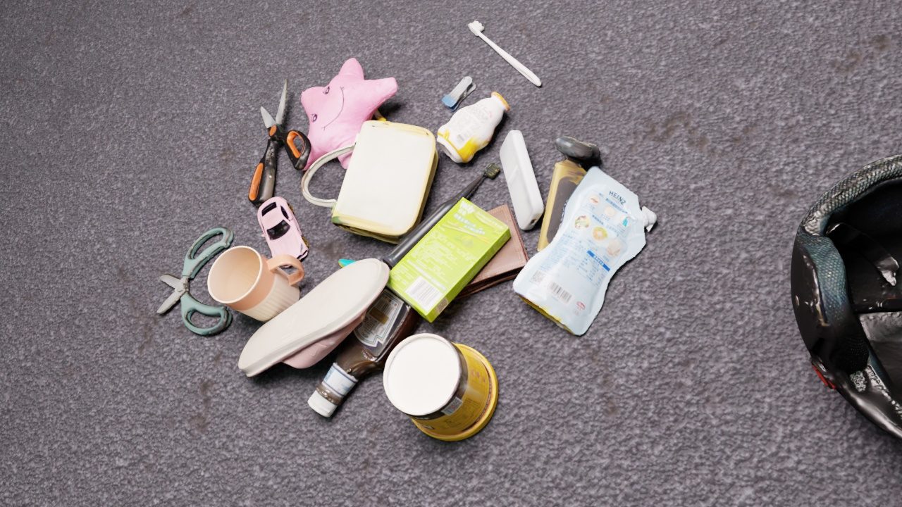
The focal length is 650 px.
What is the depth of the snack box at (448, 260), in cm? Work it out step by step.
Opposite edges: (489, 213), (406, 302)
Actual span across the view ≈ 15.6 cm
Span in the image = sqrt((489 - 406)^2 + (302 - 213)^2) = 122 px
Distance from the camera = focal length * actual span / span in the image = 650 * 15.6 / 122 = 83.1 cm
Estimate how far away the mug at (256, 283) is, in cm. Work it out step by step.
Opposite edges: (207, 276), (304, 276)
Actual span across the view ≈ 13.5 cm
Span in the image = 304 - 207 = 97 px
Distance from the camera = focal length * actual span / span in the image = 650 * 13.5 / 97 = 90.5 cm
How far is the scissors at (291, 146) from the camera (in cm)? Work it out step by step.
Opposite edges: (287, 79), (271, 197)
Actual span across the view ≈ 19.0 cm
Span in the image = sqrt((287 - 271)^2 + (197 - 79)^2) = 119 px
Distance from the camera = focal length * actual span / span in the image = 650 * 19.0 / 119 = 103.8 cm
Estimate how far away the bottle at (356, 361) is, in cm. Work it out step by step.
Opposite edges: (404, 301), (317, 413)
Actual span across the view ≈ 18.7 cm
Span in the image = sqrt((404 - 317)^2 + (413 - 301)^2) = 142 px
Distance from the camera = focal length * actual span / span in the image = 650 * 18.7 / 142 = 85.6 cm
